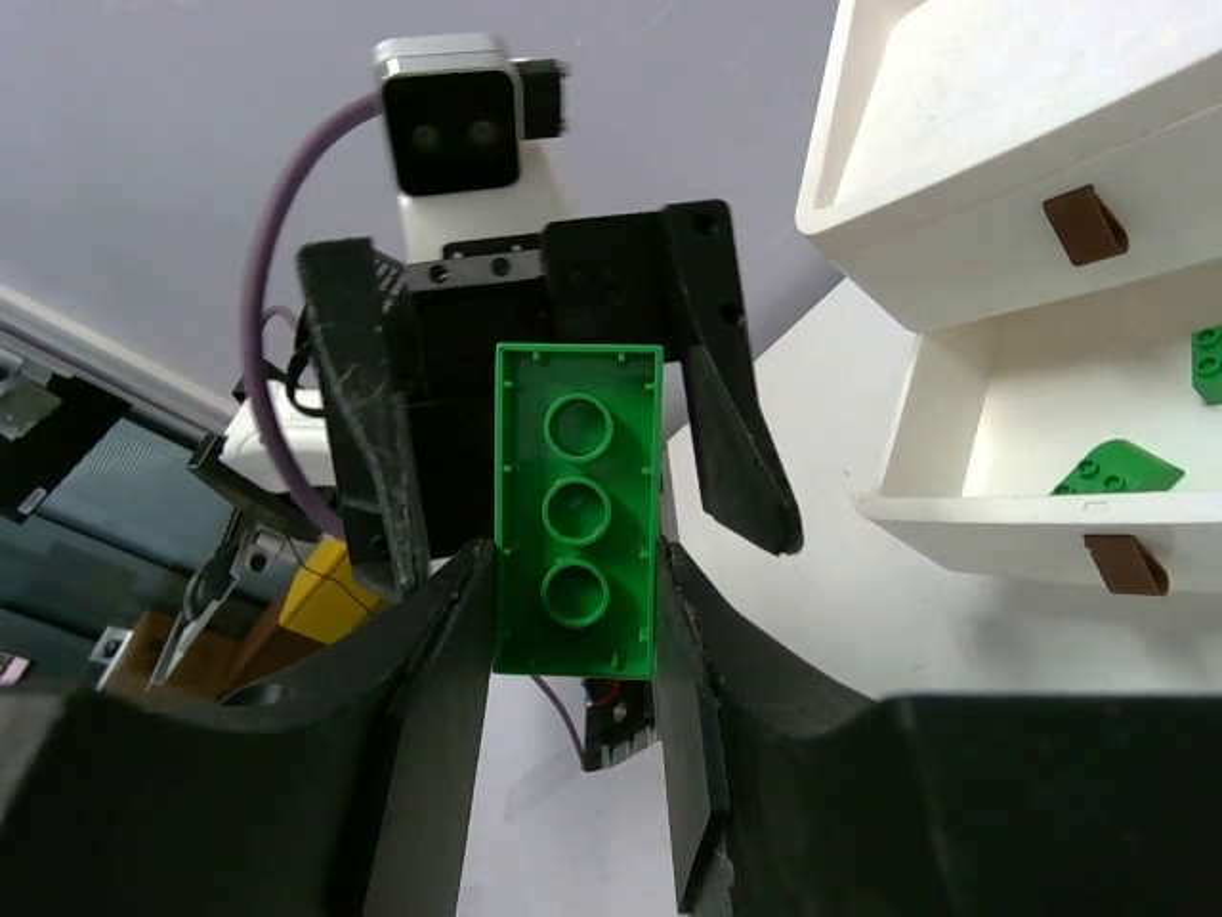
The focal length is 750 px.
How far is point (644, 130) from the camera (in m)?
0.752
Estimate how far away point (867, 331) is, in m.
0.735
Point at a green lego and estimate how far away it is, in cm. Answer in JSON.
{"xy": [1117, 467], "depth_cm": 36.0}
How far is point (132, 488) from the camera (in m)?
3.425
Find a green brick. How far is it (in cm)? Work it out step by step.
Pixel: (579, 409)
Edges: (576, 675), (579, 346)
Apparent size = sqrt((579 - 576)^2 + (675 - 346)^2) = 329 px
Real size: about 6.2 cm
Distance from the camera = focal length * real size / apparent size = 750 * 6.2 / 329 = 14.1 cm
